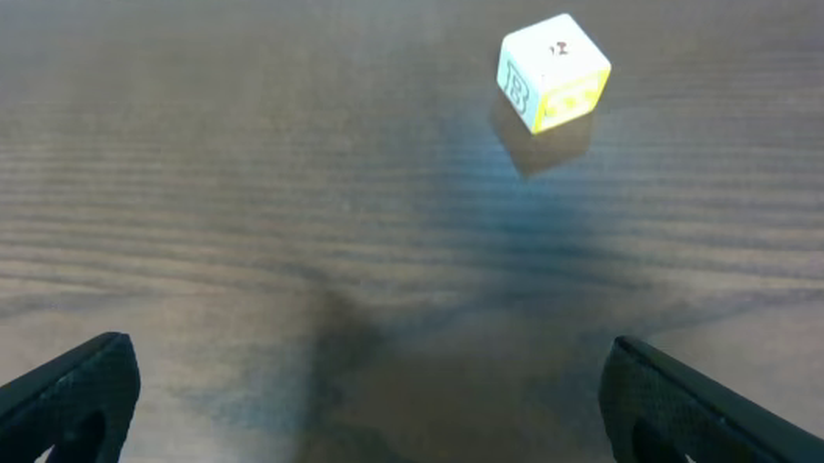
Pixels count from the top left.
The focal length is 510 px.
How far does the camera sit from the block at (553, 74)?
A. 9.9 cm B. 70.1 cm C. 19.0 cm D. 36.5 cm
C
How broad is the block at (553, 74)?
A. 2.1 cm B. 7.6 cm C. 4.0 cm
C
